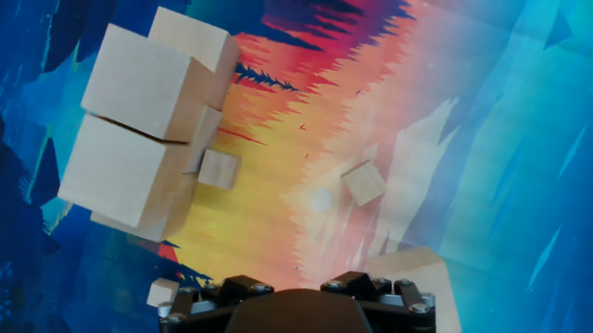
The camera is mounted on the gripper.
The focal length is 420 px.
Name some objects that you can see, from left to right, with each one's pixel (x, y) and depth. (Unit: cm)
- large wooden block: [116, 172]; 27.9 cm
- large wooden block: [153, 89]; 27.7 cm
- small wooden cube: [163, 289]; 38.5 cm
- large wooden block: [169, 225]; 34.9 cm
- large wooden block: [206, 129]; 35.7 cm
- large wooden block: [213, 46]; 33.3 cm
- small wooden cube: [219, 169]; 36.9 cm
- small wooden cube: [364, 182]; 36.5 cm
- large wooden block: [421, 265]; 34.0 cm

